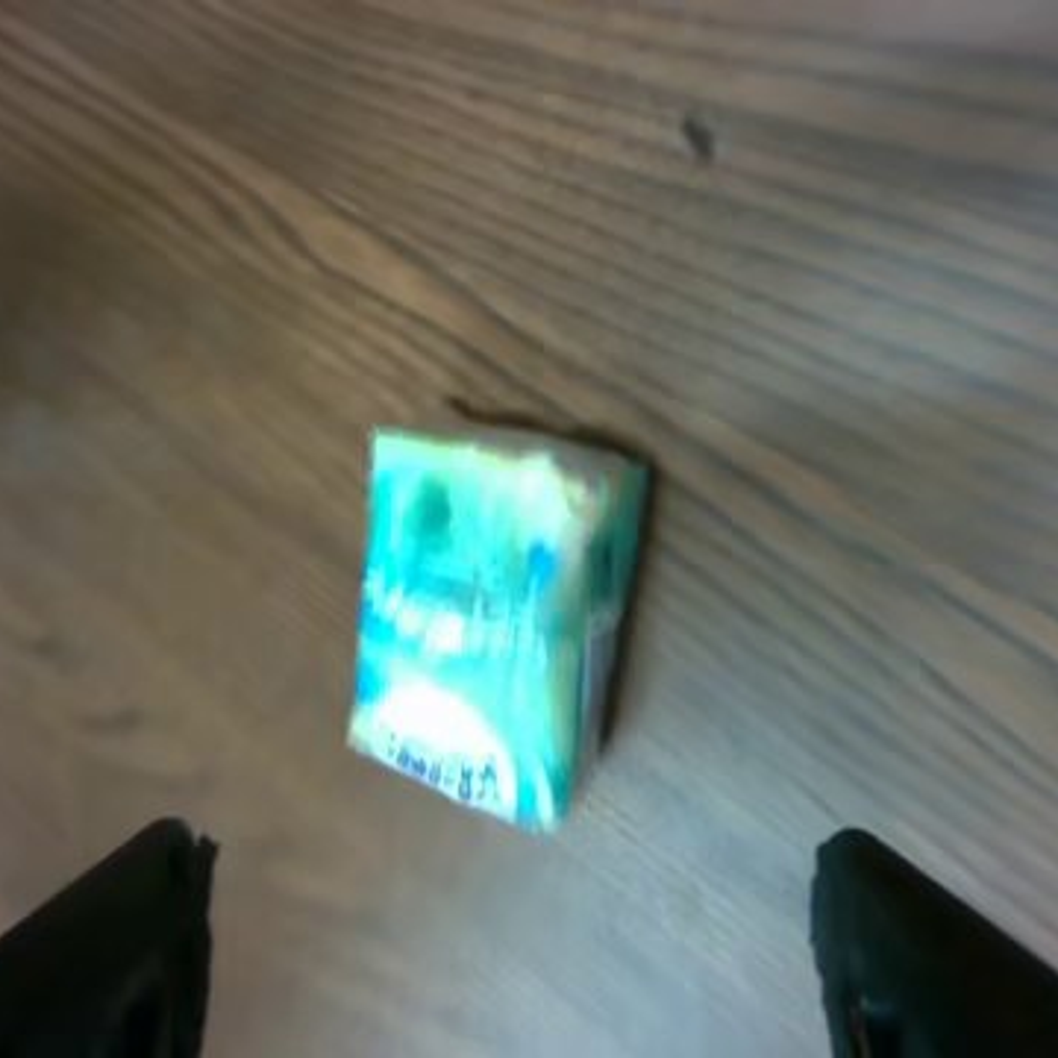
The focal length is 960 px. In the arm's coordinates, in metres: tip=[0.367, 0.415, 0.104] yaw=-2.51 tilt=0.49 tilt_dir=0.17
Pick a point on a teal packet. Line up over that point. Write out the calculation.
Teal packet: at (501, 504)
Going straight down, the gripper lands at: (769, 596)
Offset right in the picture ≈ -0.046 m
Offset up in the picture ≈ 0.020 m
Picture right, in the arm's axes = (cos(yaw), sin(yaw)) = (cos(-2.51), sin(-2.51)) = (-0.807, -0.590)
Picture up, in the arm's axes = (-sin(yaw), cos(yaw)) = (0.590, -0.807)
Move = offset right × picture right + offset up × picture up = -0.046 × (-0.807, -0.590) + 0.020 × (0.590, -0.807) = (0.049, 0.011) m
New position = tip + move = (0.367, 0.415) + (0.049, 0.011) = (0.416, 0.426) m
Distance to move = √(0.049² + 0.011²) = 0.050 m
Lined up to begin with (within 0.02 m)? 0.050 ≥ 0.02, so no
